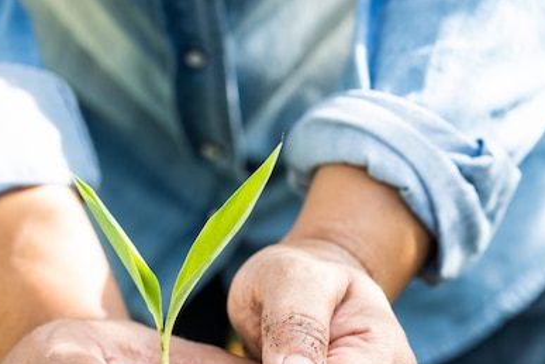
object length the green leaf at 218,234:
86 mm
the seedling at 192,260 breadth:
82 mm
